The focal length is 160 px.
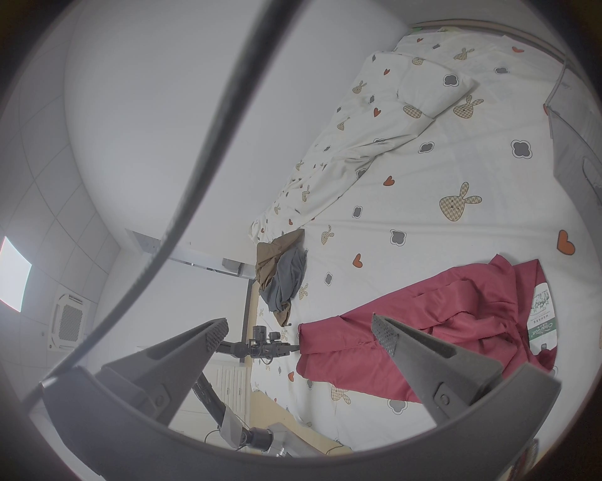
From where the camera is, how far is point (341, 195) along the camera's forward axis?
0.631m

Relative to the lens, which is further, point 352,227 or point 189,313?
point 189,313

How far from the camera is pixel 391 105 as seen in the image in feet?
1.204

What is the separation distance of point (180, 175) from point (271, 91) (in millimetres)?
977

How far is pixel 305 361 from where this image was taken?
0.486 metres

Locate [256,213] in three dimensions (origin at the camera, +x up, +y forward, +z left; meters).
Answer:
(0.261, 1.512, 0.424)

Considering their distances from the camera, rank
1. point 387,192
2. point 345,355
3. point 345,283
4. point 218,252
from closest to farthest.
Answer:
point 345,355
point 387,192
point 345,283
point 218,252

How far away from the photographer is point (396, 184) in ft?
1.283

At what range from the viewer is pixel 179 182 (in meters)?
1.161

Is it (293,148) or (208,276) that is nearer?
(293,148)

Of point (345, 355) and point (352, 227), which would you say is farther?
point (352, 227)

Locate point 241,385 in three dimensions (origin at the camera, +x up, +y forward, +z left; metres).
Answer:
(-2.202, 1.874, 0.894)

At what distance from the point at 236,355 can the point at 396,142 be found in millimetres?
845

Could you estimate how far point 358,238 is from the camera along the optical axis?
18.94 inches

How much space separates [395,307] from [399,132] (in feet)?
1.485

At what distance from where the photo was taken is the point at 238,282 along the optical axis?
3074mm

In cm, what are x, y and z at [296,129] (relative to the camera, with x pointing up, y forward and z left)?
(68.1, 87.9, 2.6)

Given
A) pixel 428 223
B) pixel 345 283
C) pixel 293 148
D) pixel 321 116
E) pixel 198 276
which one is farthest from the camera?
pixel 198 276

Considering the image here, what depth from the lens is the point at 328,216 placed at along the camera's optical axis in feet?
2.234

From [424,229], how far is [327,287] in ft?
1.175

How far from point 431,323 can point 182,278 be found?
3462mm

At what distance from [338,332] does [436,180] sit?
1.483 feet

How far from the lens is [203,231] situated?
5.938 ft
